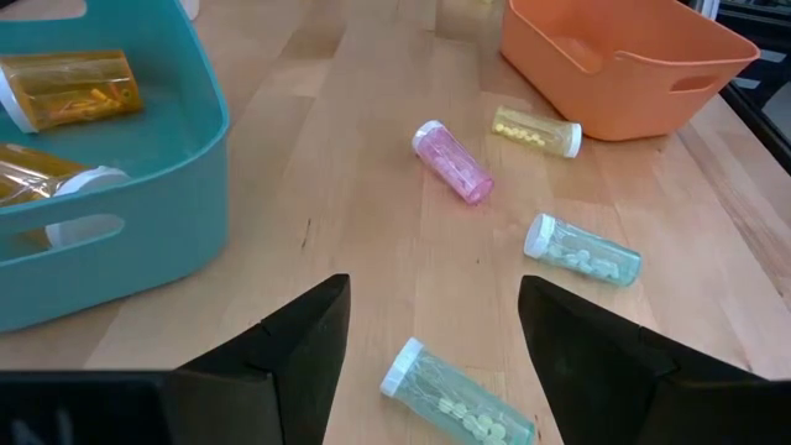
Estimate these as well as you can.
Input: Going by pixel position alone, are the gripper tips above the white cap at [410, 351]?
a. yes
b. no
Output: a
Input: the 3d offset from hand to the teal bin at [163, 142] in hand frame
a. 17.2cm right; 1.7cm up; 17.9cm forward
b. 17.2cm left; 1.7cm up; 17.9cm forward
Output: b
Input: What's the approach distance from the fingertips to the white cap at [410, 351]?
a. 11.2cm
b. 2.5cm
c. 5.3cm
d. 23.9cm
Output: c
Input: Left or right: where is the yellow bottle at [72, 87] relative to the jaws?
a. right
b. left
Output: b
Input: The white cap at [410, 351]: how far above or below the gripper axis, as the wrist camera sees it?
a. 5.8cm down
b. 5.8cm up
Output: a
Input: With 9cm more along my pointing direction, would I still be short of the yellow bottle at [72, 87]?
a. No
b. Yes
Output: b
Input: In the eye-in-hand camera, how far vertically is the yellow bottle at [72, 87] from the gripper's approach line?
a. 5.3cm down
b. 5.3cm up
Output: b
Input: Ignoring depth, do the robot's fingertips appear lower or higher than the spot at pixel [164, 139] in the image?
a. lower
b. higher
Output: a
